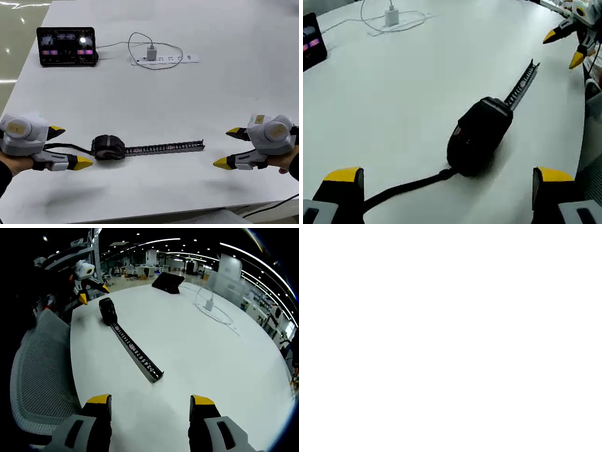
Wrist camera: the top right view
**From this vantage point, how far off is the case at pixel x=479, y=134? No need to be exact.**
approximately 15 centimeters

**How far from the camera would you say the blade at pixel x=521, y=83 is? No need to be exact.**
approximately 32 centimeters

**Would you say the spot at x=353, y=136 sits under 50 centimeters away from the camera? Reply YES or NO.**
YES

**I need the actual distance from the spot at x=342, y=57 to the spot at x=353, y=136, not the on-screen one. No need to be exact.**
approximately 25 centimeters

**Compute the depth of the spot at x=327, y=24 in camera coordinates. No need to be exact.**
approximately 48 centimeters

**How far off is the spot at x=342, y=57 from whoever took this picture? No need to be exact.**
approximately 33 centimeters

